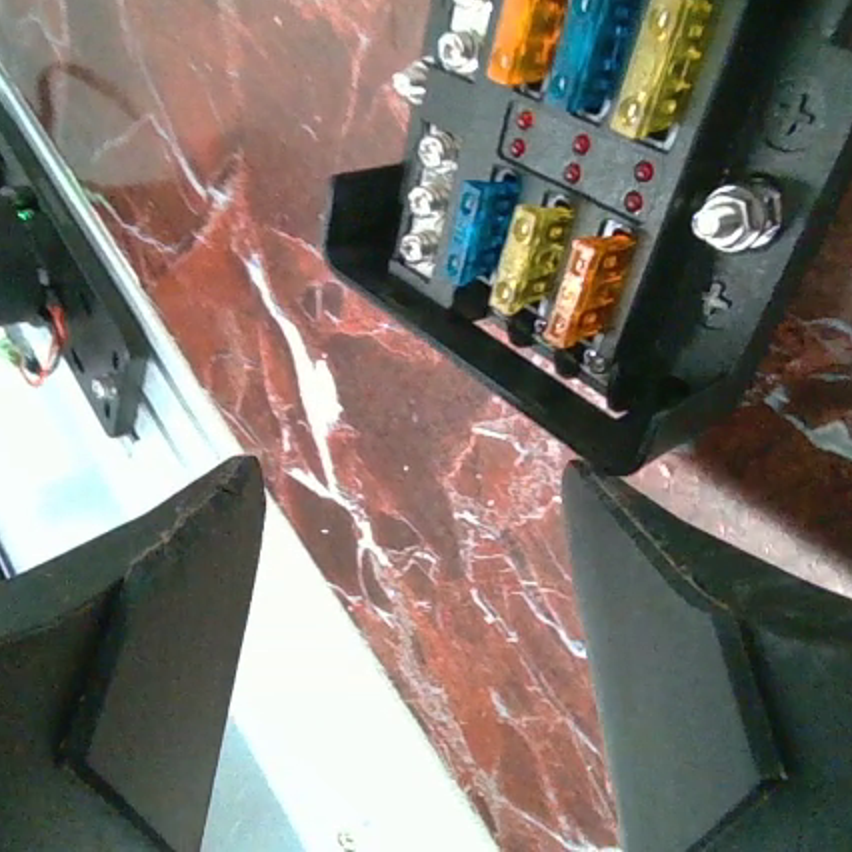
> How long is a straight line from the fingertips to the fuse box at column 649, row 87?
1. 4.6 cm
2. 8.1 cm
2. 8.1 cm
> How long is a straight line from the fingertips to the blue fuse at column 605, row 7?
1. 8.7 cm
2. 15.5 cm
1. 8.7 cm
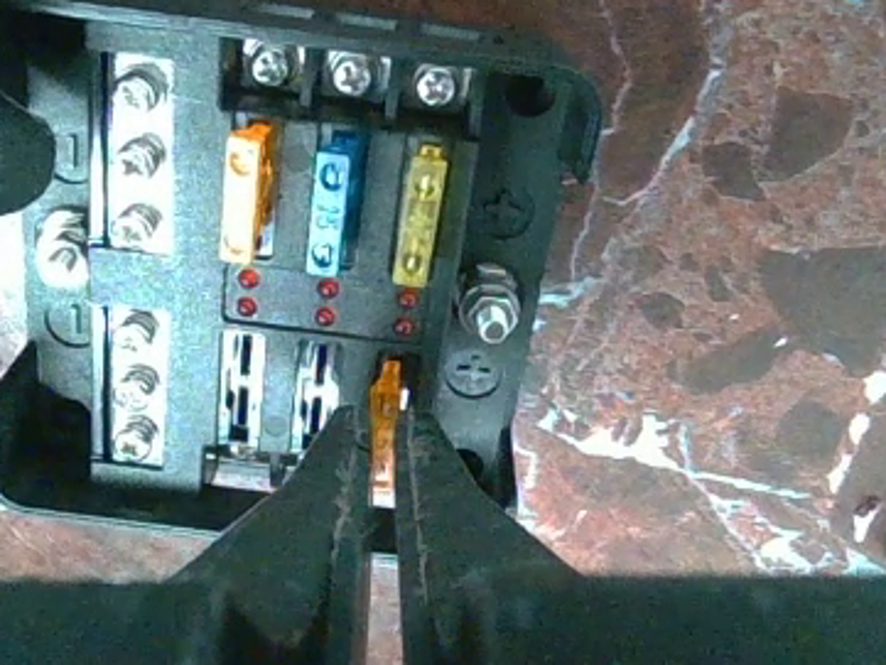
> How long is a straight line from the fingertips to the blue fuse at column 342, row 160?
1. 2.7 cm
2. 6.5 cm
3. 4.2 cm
3. 4.2 cm
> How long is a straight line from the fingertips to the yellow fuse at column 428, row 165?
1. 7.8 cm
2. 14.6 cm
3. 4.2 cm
3. 4.2 cm
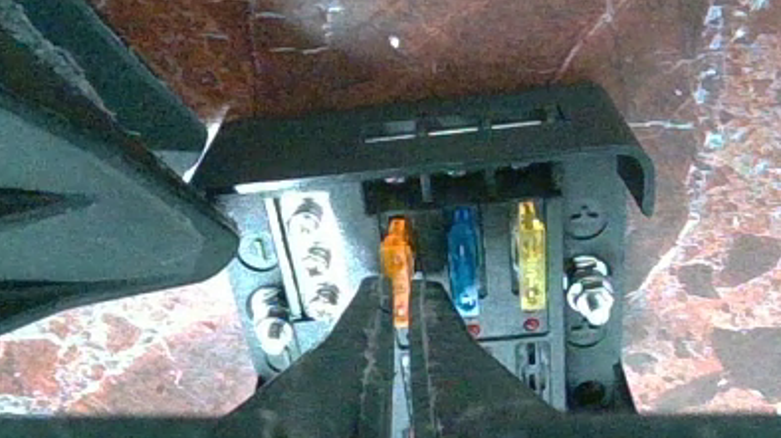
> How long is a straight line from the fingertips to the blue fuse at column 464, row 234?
1.9 cm
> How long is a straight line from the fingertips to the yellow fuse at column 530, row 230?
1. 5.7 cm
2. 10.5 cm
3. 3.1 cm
3. 3.1 cm
